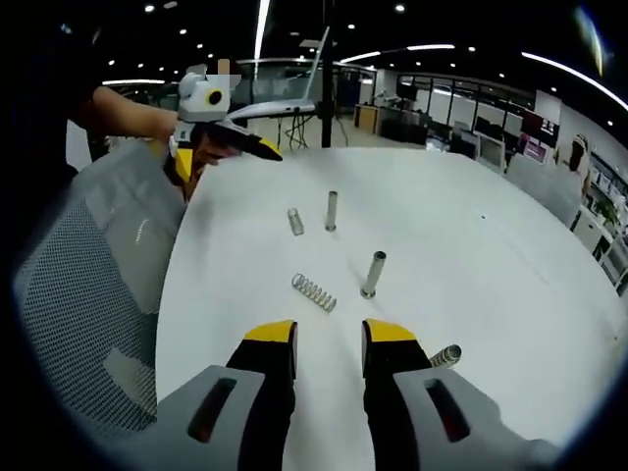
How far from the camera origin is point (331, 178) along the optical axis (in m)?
0.459

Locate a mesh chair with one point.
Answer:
[97,295]

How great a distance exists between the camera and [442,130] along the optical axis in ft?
14.248

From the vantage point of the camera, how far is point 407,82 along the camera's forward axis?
4652mm

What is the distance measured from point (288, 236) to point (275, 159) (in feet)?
0.407

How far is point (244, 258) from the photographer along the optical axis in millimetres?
245

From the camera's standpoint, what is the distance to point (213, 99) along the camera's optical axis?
0.735 ft

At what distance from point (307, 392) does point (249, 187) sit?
377 millimetres

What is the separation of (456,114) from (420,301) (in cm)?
604.3

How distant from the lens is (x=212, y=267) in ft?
0.745

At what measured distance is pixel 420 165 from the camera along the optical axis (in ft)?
1.995

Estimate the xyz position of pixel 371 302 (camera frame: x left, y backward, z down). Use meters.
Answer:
(-0.051, -0.203, 0.075)

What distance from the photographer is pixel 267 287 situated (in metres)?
0.212

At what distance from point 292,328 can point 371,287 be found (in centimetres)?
12.3

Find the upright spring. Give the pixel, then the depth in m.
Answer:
(445, 356), 0.106 m

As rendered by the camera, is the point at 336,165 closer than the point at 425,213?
No

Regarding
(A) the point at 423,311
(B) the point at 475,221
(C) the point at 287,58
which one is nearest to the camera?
(A) the point at 423,311

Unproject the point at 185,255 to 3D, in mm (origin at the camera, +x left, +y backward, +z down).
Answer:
(186, -238, 34)

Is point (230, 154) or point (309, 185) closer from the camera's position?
point (230, 154)
